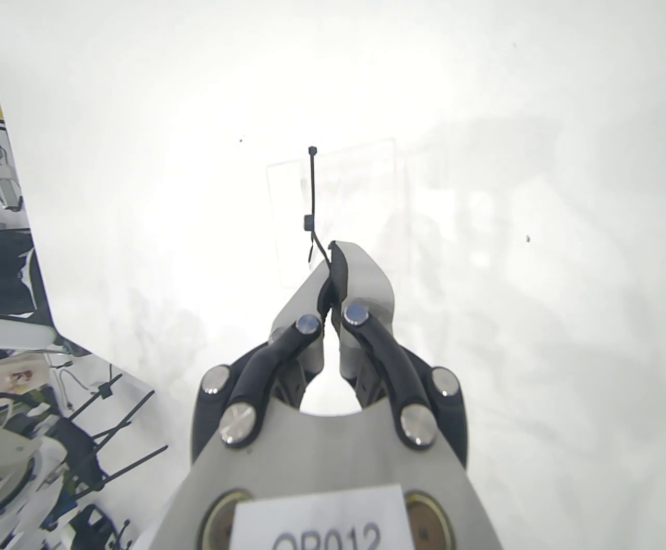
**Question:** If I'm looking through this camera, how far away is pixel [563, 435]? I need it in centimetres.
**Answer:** I'd say 15.6 centimetres.

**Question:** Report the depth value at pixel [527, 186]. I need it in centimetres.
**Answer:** It's roughly 14.0 centimetres from the lens.

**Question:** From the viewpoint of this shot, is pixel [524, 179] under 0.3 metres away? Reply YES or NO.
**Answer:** YES

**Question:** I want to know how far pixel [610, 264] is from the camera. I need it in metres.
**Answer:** 0.131 metres from the camera.

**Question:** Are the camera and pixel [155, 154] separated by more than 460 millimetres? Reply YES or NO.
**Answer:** NO

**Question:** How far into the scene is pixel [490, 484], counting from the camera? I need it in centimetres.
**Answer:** The depth is 18.2 centimetres.

